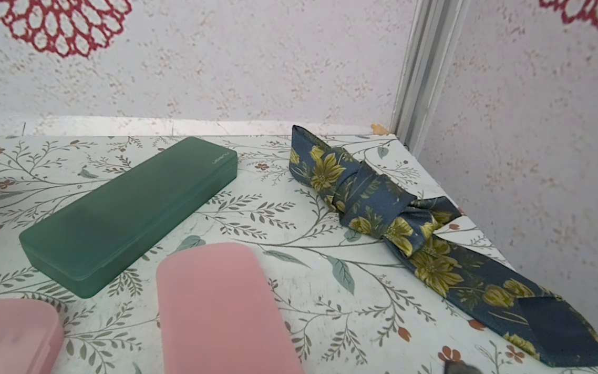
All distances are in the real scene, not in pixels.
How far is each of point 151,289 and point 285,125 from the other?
0.329 metres

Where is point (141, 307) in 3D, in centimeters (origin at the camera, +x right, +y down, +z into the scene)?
(-11.2, 8.0, 23.9)

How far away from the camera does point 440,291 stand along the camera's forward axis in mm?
277

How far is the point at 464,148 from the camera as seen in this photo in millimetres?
458

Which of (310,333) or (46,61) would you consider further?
(46,61)

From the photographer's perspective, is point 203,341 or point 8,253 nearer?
point 203,341

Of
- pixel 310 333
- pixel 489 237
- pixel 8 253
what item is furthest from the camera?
pixel 489 237

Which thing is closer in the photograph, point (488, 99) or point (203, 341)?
point (203, 341)

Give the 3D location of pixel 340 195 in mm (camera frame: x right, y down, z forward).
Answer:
(37, 8, 327)

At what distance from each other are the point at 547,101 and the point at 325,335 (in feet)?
0.971

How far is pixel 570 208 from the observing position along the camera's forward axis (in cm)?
33.0

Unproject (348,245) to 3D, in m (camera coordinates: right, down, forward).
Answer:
(0.043, 0.049, 0.316)

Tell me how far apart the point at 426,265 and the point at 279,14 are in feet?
1.109

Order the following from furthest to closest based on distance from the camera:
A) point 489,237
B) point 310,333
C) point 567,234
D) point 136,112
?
point 136,112, point 489,237, point 567,234, point 310,333

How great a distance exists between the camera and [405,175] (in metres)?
0.426

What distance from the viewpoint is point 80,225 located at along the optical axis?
10.46 inches

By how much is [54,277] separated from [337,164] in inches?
9.62

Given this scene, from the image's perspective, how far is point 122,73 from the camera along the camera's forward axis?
447 mm

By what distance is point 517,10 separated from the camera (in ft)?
1.252

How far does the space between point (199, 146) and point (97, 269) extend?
0.173m

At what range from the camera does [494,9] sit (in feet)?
1.348

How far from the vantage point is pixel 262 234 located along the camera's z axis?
315 mm

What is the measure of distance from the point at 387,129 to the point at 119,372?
0.480 meters
